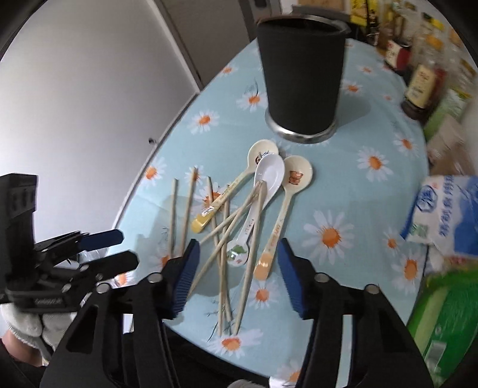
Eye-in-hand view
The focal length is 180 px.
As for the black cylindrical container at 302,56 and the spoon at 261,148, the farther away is the spoon.
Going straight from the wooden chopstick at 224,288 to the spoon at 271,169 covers 164 mm.
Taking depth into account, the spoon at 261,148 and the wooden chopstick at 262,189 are 68 mm apart.
